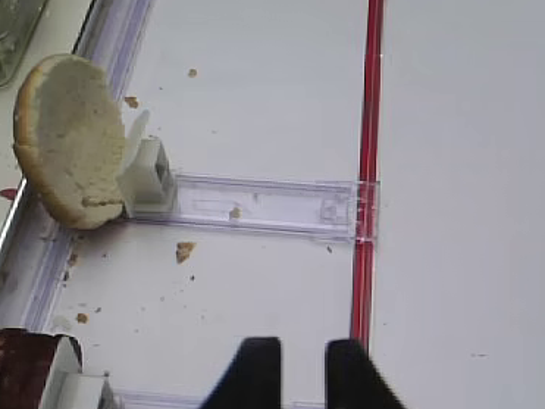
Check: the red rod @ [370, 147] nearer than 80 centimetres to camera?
Yes.
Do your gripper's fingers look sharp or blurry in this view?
Blurry.
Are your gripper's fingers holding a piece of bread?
No, they're empty.
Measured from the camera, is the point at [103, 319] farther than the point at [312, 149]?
No.
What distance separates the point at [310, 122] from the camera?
44.3 centimetres.
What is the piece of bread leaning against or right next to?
The bread is right next to a small white block at the left end of a clear plastic strip.
